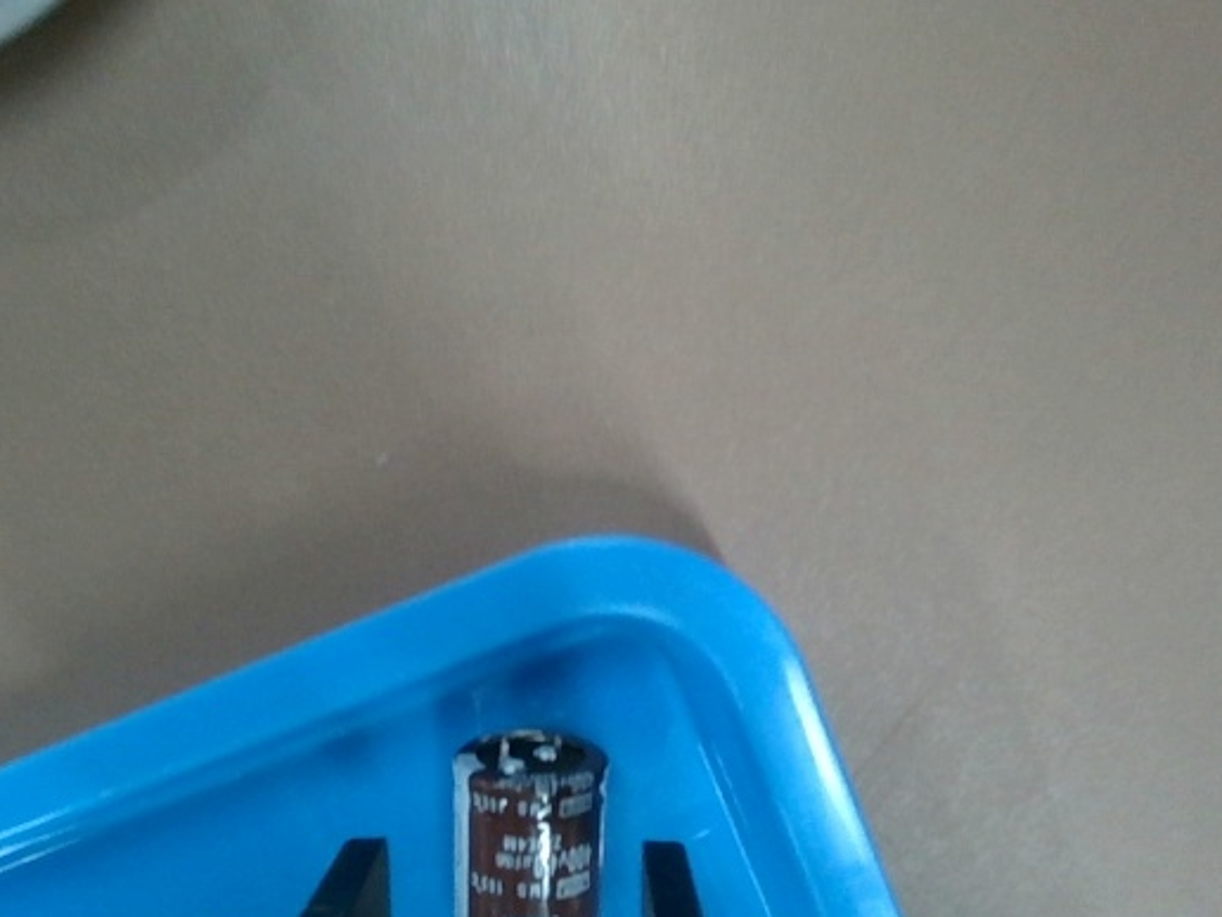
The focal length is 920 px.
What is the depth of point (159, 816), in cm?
20.4
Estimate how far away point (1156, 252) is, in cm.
17.2
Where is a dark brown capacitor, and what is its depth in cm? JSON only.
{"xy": [526, 785], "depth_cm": 16.7}
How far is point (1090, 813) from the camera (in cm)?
19.2
